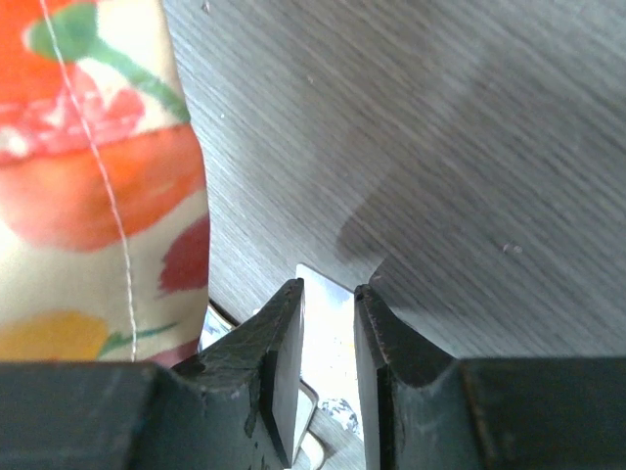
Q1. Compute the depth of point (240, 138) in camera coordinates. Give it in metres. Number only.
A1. 0.155

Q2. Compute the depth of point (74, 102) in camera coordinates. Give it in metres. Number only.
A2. 0.073

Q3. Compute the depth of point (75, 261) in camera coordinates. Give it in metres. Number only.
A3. 0.075

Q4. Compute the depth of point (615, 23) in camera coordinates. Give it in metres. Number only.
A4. 0.073

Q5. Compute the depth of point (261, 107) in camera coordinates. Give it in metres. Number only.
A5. 0.140

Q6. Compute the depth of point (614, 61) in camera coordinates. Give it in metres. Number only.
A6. 0.075

